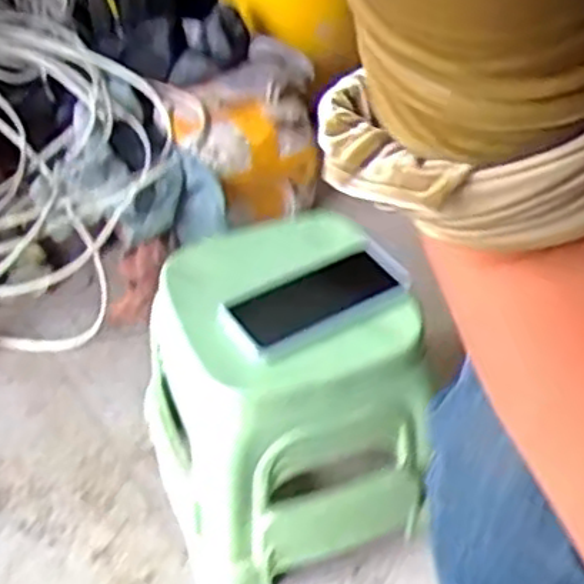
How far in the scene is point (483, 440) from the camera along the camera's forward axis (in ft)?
1.443

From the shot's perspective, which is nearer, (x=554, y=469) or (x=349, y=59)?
(x=554, y=469)

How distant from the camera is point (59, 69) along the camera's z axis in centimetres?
134.4

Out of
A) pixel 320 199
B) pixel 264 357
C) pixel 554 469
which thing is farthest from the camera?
pixel 320 199

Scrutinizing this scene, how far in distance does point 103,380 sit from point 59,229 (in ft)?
0.716

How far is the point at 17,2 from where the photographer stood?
1.411 m

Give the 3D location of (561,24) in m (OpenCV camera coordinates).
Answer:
(0.081, -0.080, 0.264)

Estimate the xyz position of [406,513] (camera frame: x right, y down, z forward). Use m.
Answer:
(0.113, 0.219, 0.870)

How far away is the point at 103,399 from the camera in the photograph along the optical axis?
43.13 inches

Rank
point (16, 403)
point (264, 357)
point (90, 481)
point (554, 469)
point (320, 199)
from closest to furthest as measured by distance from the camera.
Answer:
point (554, 469) < point (264, 357) < point (90, 481) < point (16, 403) < point (320, 199)

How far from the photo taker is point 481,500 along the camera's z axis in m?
0.444

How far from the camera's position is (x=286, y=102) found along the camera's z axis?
4.102 feet

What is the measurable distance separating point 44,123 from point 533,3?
1.135 meters

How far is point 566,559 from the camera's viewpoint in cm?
44.4

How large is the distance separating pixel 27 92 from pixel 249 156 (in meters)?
0.424

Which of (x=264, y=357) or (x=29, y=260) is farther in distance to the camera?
(x=29, y=260)

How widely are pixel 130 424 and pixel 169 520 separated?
145mm

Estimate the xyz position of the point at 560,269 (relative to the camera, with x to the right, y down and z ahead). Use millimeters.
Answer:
(107, -9, 353)

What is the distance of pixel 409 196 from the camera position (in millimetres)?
308

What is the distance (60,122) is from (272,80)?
340mm

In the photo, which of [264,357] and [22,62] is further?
[22,62]

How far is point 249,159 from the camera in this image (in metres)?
1.194

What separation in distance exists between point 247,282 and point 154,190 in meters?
0.402
